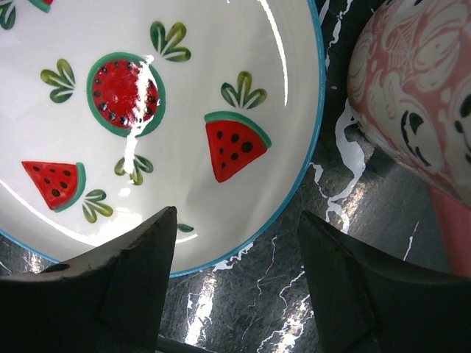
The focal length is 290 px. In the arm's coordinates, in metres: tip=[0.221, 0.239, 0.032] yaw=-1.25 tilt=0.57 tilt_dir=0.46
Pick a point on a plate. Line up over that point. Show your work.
Plate: pixel (143, 106)
Where the gripper would land: (237, 206)
Gap right in the picture ≈ -0.048 m
Gap up in the picture ≈ 0.056 m
Picture right, in the arm's axes = (cos(yaw), sin(yaw)) = (cos(-1.25), sin(-1.25)) = (0.315, -0.949)
Picture up, in the arm's axes = (-sin(yaw), cos(yaw)) = (0.949, 0.315)
Move = gap right * picture right + gap up * picture up = -0.048 * (0.315, -0.949) + 0.056 * (0.949, 0.315) = (0.038, 0.063) m
Target = tip + move = (0.221, 0.239) + (0.038, 0.063) = (0.259, 0.302) m
Distance to move = sqrt(0.038^2 + 0.063^2) = 0.074 m
Lined up before the move (within 0.02 m)? 0.074 >= 0.02, so no
